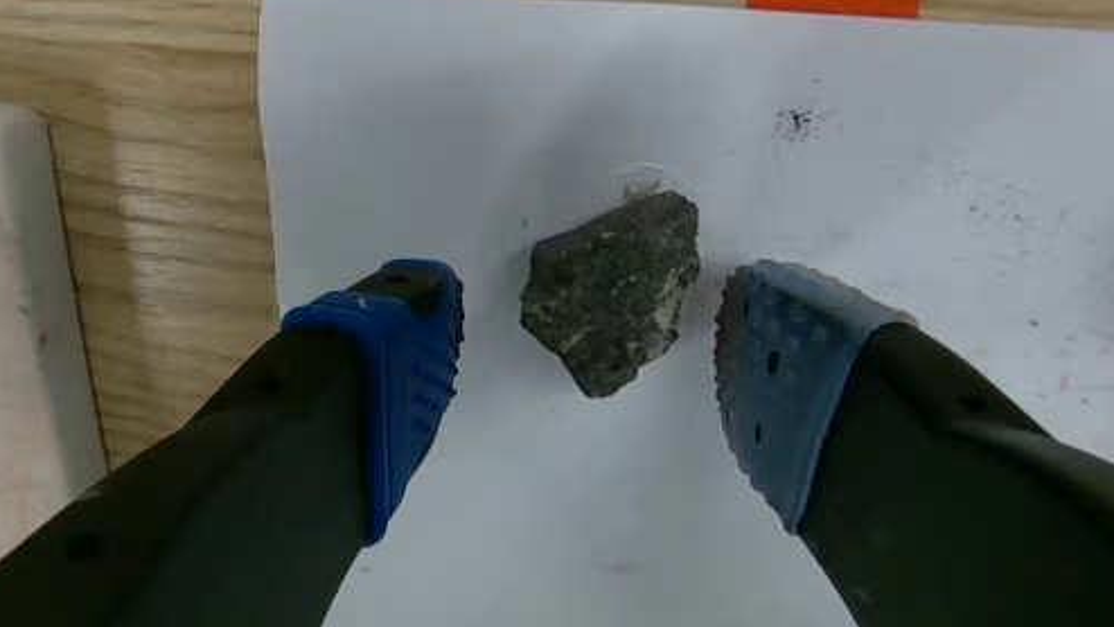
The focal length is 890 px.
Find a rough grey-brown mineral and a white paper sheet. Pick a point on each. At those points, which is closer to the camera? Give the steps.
Rough grey-brown mineral: at (609, 280), depth ~ 10.4 cm
White paper sheet: at (585, 623), depth ~ 14.9 cm
Compare the depths: 10.4 < 14.9
Answer: rough grey-brown mineral
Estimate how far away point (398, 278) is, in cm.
12.6
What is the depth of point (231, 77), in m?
0.12
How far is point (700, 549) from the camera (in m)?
0.14
